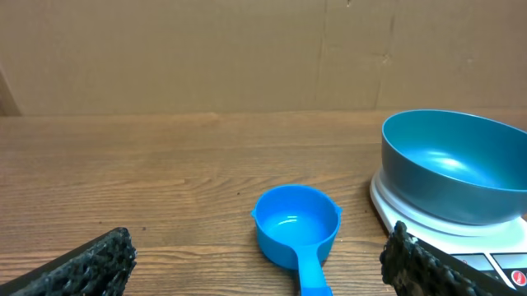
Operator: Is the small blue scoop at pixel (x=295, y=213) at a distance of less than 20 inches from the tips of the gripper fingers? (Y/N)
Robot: Y
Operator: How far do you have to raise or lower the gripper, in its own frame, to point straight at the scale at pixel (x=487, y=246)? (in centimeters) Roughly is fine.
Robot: Move the gripper 13 centimeters down.
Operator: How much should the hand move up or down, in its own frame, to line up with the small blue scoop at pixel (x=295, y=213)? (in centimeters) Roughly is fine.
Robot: It's 13 centimeters down.
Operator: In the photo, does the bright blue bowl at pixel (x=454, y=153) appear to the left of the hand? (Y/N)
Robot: N
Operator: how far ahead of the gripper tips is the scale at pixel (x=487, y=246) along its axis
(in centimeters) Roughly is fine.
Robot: 13 centimeters or so.
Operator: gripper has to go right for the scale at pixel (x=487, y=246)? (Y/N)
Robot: Y
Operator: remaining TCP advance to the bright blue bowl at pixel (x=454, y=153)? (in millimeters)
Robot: About 247 millimeters, forward only.
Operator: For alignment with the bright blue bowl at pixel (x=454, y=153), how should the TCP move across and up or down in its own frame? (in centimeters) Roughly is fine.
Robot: Move 26 centimeters right and 9 centimeters down.
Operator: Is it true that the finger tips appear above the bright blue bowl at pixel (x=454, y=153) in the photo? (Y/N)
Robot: N.
